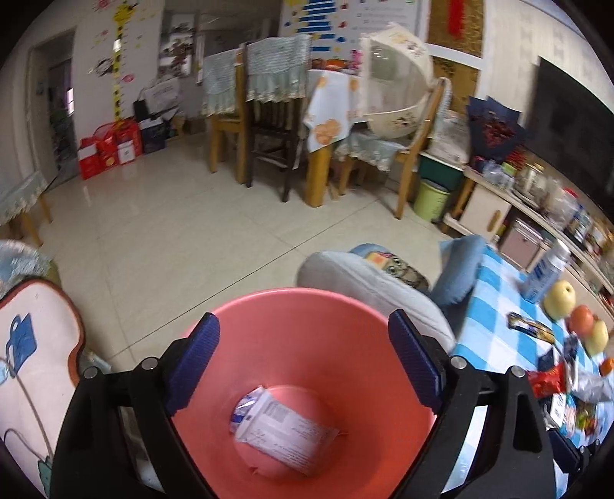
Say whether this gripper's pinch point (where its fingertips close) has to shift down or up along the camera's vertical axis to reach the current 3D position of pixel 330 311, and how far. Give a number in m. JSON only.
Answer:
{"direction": "down", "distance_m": 0.021}

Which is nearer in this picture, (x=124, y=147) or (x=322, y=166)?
(x=322, y=166)

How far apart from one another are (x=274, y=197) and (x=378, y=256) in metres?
0.929

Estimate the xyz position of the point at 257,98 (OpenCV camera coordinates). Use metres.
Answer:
(-0.236, -0.780, 1.011)

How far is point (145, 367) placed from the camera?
0.062m

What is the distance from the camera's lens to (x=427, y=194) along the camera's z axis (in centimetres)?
133.3

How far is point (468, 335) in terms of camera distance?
239 millimetres

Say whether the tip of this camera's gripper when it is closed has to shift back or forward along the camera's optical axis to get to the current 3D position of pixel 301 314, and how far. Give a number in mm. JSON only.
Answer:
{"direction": "forward", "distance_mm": 86}

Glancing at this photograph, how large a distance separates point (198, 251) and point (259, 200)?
53.2cm

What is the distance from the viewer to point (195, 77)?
221.3 cm

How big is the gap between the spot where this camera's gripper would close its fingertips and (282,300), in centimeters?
7.8

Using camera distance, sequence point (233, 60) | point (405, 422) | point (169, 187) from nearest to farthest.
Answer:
1. point (405, 422)
2. point (233, 60)
3. point (169, 187)

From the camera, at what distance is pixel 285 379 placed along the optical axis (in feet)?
1.020

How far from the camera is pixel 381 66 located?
107.4 cm

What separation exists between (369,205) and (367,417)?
4.548 feet

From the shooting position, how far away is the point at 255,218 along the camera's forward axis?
47.78 inches

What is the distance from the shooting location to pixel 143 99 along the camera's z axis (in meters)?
1.835

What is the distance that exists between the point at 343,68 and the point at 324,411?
1477mm

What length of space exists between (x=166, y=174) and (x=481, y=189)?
2247mm

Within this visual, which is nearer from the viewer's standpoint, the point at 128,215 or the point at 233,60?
the point at 233,60

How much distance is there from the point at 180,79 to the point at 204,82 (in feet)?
5.295

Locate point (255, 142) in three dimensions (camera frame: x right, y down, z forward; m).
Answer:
(-0.310, -0.699, 1.387)

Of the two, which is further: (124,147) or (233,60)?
(124,147)

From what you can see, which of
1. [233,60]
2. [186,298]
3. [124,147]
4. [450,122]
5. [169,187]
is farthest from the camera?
[124,147]

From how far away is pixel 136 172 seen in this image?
1699mm

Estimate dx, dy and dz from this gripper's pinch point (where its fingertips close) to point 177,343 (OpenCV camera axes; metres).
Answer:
(-0.051, 0.003, -0.050)

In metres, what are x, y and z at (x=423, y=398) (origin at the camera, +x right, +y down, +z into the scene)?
(0.044, 0.053, 0.065)
